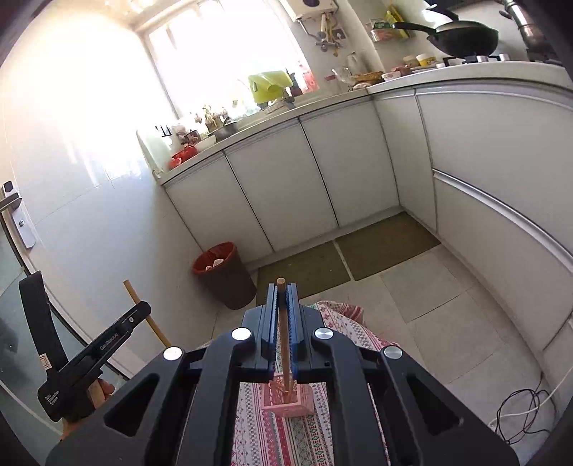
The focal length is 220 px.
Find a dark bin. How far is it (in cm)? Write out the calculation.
Location: (229, 282)
Edges: (206, 287), (245, 268)
Size in pixels = √((245 − 206)² + (287 − 268)²) = 43 px
Actual size ≈ 22.6 cm
Depth = focal length × actual size ÷ size in pixels = 220 × 22.6 ÷ 43 = 115.6 cm
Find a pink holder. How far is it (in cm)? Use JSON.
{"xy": [301, 405], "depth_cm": 30.5}
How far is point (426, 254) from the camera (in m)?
0.893
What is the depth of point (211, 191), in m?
1.104
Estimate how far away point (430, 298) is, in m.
0.703
